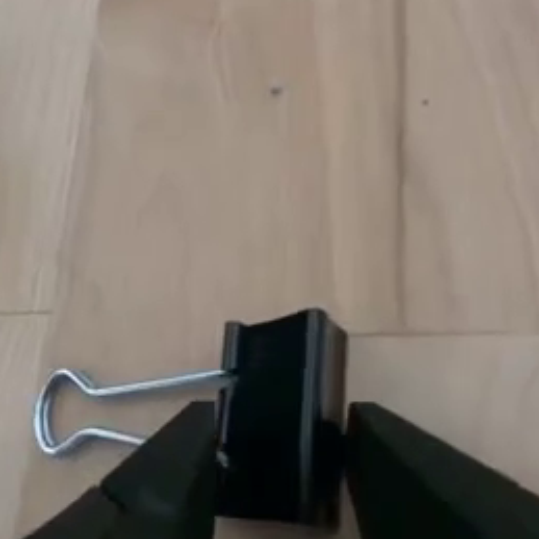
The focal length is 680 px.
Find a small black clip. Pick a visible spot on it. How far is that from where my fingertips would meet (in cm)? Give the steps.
Where the fingertips would meet: at (282, 426), depth ≈ 10.9 cm
Small black clip: at (275, 413), depth ≈ 9.8 cm
Ahead = object depth - fingertip depth = 9.8 - 10.9 = -1.1 cm
Right of the fingertips ≈ -0.2 cm
Down from the fingertips ≈ -0.4 cm
Distance = sqrt(ahead^2 + right^2 + down^2) = sqrt((-1.1)^2 + (-0.2)^2 + (-0.4)^2) = 1.2 cm
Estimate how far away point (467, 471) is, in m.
0.079
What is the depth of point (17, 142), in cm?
14.2
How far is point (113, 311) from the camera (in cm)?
12.5
